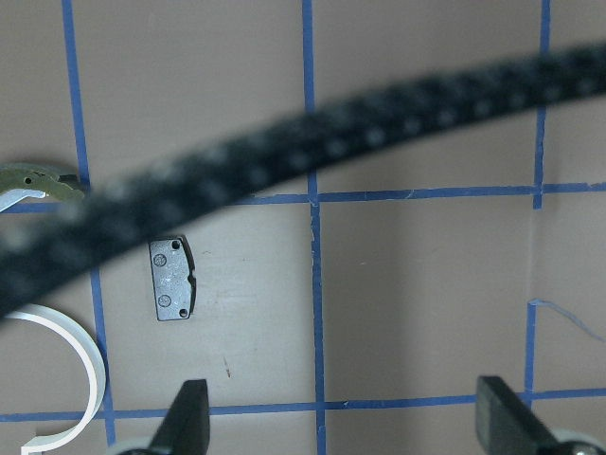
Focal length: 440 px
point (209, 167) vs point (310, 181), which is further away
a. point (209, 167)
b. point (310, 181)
b
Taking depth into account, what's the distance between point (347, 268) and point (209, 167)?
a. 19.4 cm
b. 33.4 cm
b
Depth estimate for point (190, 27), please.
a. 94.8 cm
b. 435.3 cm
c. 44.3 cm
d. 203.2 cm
c
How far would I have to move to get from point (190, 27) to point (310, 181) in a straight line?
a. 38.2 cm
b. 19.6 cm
b
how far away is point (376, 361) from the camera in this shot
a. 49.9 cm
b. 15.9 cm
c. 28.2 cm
a
